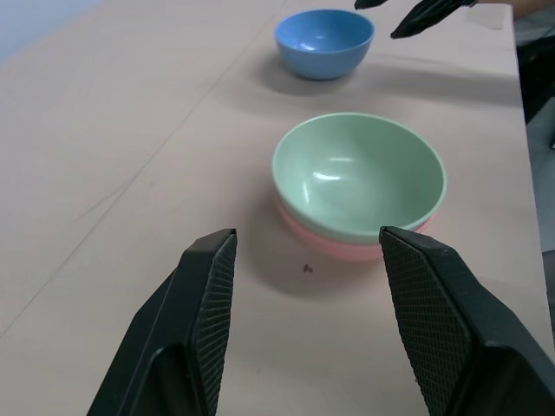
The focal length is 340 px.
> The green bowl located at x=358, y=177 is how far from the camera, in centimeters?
33.0 cm
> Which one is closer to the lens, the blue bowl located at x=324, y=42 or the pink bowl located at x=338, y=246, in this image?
The pink bowl
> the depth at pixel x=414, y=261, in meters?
0.078 m
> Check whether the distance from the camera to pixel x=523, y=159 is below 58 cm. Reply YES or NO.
YES
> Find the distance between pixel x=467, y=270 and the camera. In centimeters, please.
7.0 cm
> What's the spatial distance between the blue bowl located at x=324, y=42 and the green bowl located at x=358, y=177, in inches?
10.7 in
